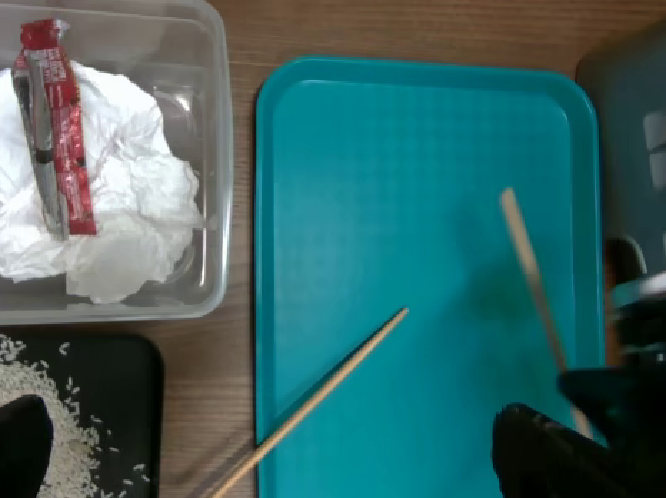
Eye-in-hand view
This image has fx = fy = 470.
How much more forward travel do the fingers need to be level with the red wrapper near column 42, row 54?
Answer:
0.201 m.
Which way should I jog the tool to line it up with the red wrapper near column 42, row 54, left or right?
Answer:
Left.
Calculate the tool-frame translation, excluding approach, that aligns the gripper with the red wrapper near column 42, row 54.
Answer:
Left 0.125 m, then up 0.062 m.
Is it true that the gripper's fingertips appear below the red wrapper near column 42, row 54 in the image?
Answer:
Yes.
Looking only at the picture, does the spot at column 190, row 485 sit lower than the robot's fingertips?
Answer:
Yes.
